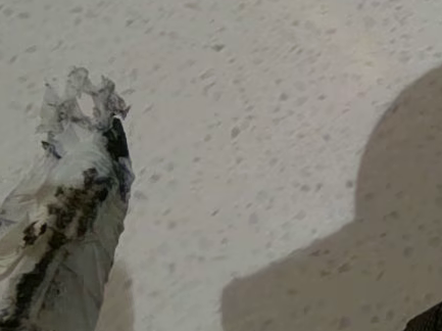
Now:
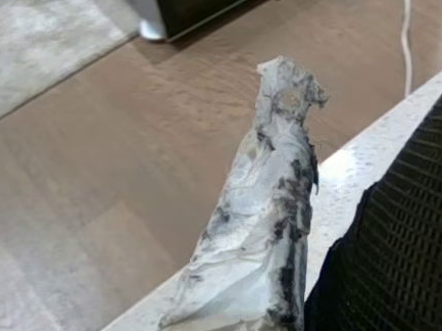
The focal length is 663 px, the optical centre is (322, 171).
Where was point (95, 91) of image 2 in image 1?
out of view
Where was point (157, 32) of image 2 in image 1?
out of view
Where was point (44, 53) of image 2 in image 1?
out of view
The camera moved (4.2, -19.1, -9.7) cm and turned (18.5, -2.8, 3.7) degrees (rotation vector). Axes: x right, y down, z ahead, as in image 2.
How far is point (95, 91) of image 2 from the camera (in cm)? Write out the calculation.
Match in image 1: out of view, so can't triangulate
Depth ≈ 176.1 cm
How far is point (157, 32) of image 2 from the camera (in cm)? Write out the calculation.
Match in image 1: out of view, so can't triangulate
Depth ≈ 182.5 cm
